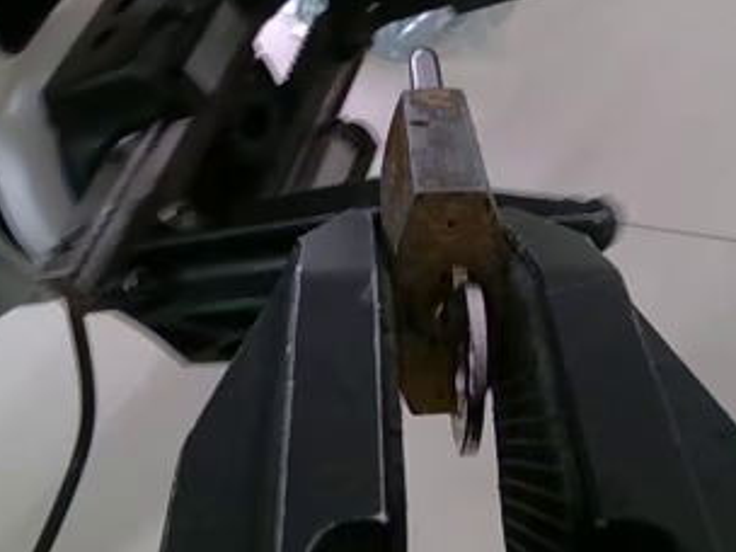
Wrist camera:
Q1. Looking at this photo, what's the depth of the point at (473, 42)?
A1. ~480 mm.

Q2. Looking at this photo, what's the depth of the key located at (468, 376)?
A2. ~82 mm.

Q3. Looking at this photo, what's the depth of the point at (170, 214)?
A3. ~152 mm.

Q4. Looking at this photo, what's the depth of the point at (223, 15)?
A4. ~169 mm.

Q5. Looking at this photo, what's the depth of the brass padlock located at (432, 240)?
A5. ~86 mm.

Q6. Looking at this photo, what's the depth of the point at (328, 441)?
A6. ~65 mm.

